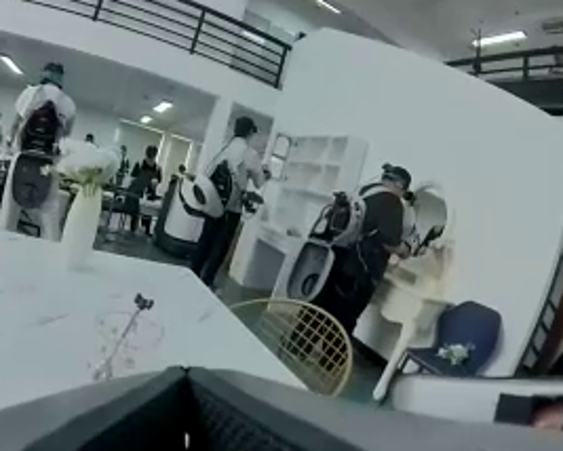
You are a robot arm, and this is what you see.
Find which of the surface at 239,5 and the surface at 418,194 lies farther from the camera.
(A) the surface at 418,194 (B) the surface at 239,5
B

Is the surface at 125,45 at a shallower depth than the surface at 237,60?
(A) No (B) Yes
B

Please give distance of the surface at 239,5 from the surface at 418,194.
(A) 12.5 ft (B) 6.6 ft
A

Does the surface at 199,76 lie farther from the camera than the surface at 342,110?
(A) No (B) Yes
B

